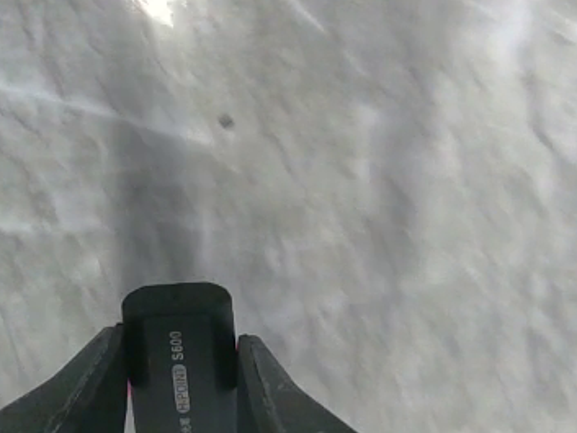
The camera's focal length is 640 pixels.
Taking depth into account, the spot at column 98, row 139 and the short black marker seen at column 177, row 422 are 3 inches apart.
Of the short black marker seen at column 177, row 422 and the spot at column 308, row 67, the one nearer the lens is the short black marker seen at column 177, row 422.
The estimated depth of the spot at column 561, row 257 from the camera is 9 inches.
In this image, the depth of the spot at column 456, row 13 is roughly 7 inches.
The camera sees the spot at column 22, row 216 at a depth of 6 inches.
